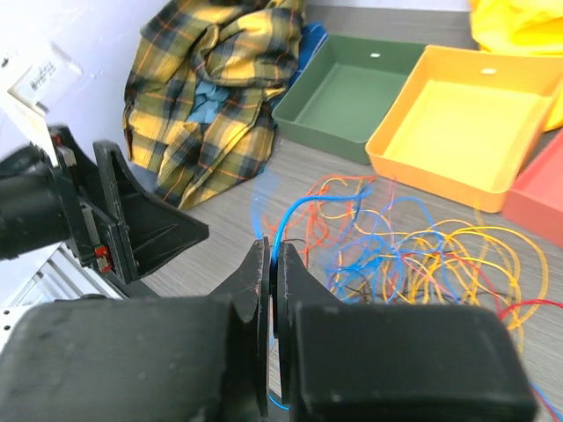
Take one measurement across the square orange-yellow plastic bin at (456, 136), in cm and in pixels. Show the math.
Physical span ~ 20.5 cm
Edges: (428, 191), (494, 54)
Span in the image = sqrt((494 - 428)**2 + (191 - 54)**2) = 152 px
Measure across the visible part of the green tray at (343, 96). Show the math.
Physical span ~ 21.0 cm
Edges: (316, 148), (368, 39)
Span in the image = sqrt((368 - 316)**2 + (148 - 39)**2) = 121 px
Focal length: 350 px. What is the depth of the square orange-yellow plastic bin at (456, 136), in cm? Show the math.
Depth = focal length * physical span / span in the image = 350 * 20.5 / 152 = 47.2 cm
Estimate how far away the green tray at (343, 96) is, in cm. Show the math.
Depth = focal length * physical span / span in the image = 350 * 21.0 / 121 = 60.7 cm
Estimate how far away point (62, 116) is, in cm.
61.3
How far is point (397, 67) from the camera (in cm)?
58.4
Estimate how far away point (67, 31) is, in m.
0.573
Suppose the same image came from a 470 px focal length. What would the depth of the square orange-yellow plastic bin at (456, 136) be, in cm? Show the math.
Depth = focal length * physical span / span in the image = 470 * 20.5 / 152 = 63.4 cm
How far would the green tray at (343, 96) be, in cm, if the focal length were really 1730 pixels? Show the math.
Depth = focal length * physical span / span in the image = 1730 * 21.0 / 121 = 300.2 cm
